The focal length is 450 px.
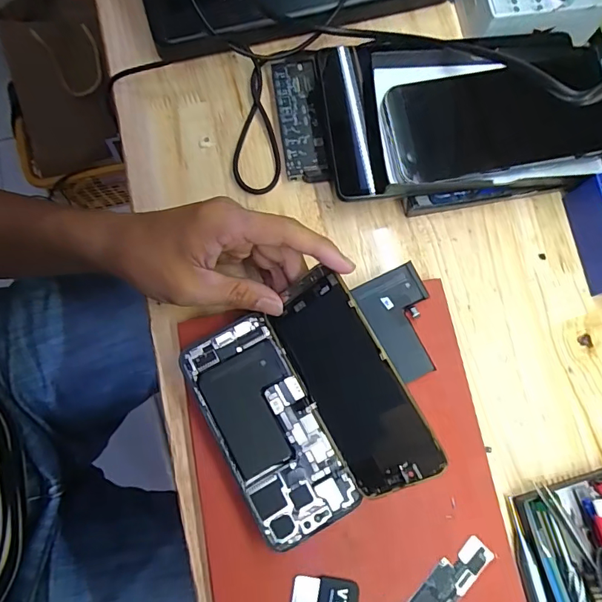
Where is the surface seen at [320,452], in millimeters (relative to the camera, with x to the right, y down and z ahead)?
(13, 99, 298)

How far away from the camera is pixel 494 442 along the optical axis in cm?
32.1

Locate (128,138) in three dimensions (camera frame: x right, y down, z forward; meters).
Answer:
(-0.140, -0.131, 0.366)

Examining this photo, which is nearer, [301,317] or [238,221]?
[238,221]

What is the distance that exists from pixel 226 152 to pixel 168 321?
14.2 cm

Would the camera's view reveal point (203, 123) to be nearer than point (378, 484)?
No

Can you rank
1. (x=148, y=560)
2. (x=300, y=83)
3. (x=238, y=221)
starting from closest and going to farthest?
(x=238, y=221) → (x=300, y=83) → (x=148, y=560)

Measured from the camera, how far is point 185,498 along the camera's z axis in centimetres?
30.8

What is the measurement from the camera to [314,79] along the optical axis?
366mm

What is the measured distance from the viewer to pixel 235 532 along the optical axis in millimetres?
295

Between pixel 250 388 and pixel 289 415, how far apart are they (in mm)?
32

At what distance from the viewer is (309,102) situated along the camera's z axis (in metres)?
0.365

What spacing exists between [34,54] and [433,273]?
0.809 meters

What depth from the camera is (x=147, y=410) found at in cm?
94.7

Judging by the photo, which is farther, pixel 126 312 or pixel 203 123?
pixel 126 312

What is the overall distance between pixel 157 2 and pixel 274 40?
0.101 meters

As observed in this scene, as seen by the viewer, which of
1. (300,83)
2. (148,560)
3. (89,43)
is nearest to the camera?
(300,83)

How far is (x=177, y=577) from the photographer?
0.401 m

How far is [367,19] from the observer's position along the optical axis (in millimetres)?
386

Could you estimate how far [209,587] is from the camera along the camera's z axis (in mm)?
295

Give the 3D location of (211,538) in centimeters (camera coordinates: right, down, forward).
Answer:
(-5.9, 15.5, 29.7)

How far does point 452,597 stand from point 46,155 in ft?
3.810

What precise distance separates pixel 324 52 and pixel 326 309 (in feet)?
0.712
